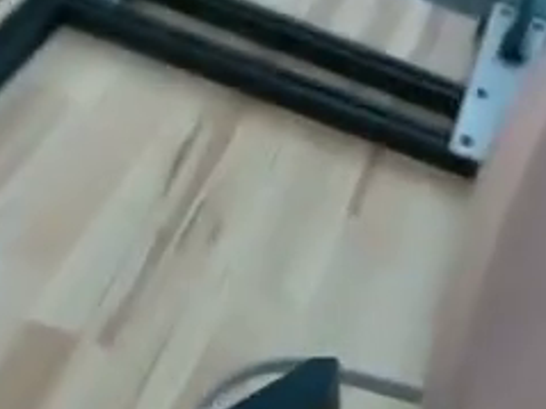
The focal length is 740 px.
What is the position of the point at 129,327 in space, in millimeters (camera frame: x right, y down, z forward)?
(-75, 67, 420)

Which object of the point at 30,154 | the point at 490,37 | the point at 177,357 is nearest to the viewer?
the point at 177,357

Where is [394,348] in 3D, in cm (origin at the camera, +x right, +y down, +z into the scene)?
(7.1, 8.4, 42.6)

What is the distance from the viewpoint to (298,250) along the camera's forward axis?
1.522 ft

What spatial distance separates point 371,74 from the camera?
549 millimetres

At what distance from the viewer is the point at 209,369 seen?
408 mm

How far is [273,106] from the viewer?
0.539 metres

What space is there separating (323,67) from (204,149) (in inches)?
4.56

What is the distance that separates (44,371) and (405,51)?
1.179 ft

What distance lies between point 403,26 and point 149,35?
20.3 centimetres

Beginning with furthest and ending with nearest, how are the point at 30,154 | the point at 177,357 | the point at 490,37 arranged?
the point at 490,37 > the point at 30,154 > the point at 177,357

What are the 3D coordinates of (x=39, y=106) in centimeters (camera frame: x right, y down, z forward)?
(-14.2, -6.0, 51.1)

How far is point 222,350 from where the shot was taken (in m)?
0.416

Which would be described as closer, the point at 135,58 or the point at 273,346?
the point at 273,346

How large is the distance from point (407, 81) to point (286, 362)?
23.9 cm

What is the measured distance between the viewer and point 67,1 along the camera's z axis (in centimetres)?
55.0

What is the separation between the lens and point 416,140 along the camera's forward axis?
515 mm

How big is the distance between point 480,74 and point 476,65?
1.3 centimetres

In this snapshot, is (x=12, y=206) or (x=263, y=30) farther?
(x=263, y=30)

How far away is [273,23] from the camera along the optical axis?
0.563m

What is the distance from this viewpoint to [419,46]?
23.66 inches

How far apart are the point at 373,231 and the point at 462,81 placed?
0.176 metres

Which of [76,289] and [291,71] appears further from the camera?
[291,71]
